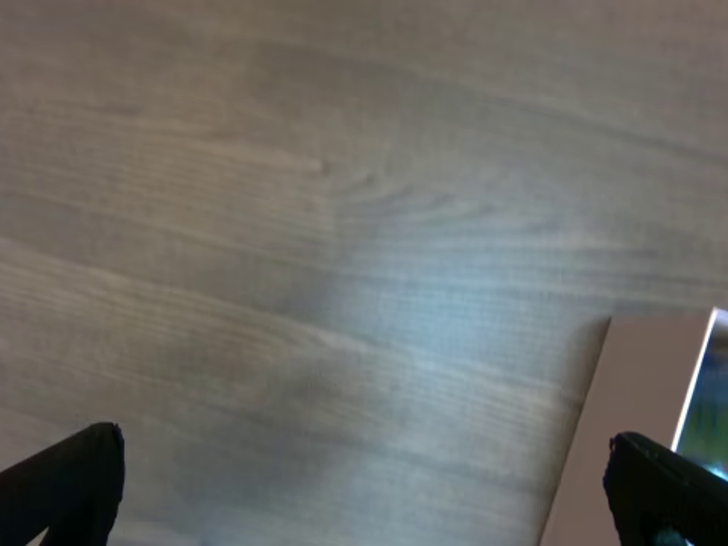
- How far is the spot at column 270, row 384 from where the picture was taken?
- About 35 cm.
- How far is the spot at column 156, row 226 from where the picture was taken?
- About 36 cm.
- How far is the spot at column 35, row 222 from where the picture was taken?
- About 36 cm.
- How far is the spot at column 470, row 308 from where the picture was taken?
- About 37 cm.
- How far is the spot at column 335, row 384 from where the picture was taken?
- About 36 cm.
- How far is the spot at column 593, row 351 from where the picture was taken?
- About 37 cm.
